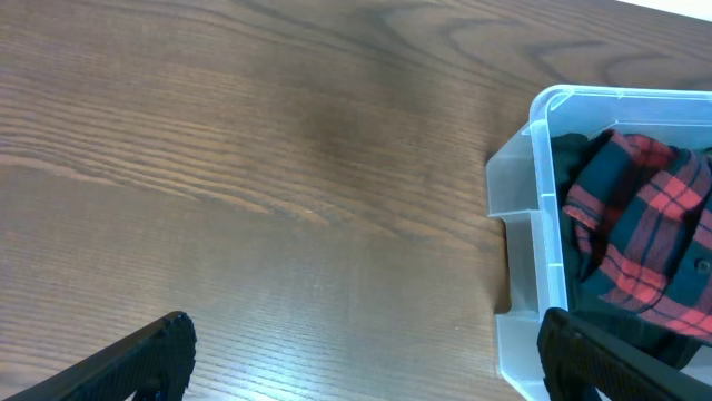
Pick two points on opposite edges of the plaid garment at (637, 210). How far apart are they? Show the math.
Real size ≈ 15.8 cm
Edge pixels: (637, 135), (637, 313)
Size in the image = 313 - 135 = 178 px
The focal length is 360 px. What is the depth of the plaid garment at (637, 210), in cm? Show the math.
Depth = focal length × real size / size in the image = 360 × 15.8 / 178 = 32.0 cm
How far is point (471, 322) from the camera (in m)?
0.373
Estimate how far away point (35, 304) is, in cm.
33.5
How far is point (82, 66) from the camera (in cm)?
38.0
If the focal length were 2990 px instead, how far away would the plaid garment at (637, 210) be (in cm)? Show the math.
Depth = focal length × real size / size in the image = 2990 × 15.8 / 178 = 265.4 cm
